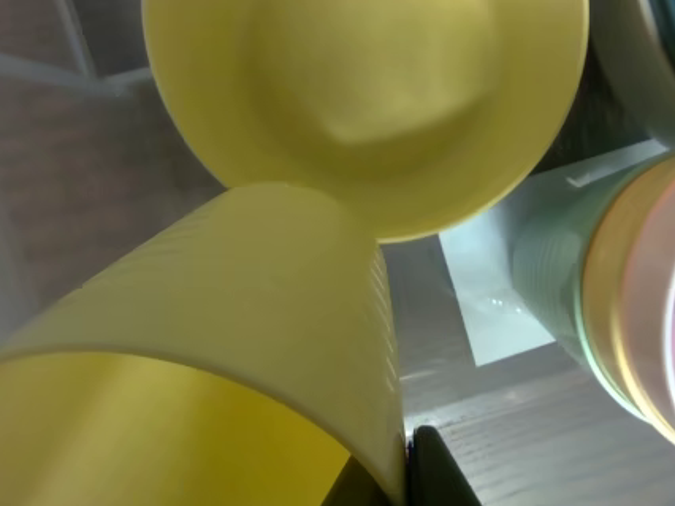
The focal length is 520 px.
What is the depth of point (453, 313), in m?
0.221
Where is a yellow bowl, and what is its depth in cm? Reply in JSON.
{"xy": [363, 95], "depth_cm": 18.7}
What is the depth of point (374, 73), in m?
0.186
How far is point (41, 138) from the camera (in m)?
0.199
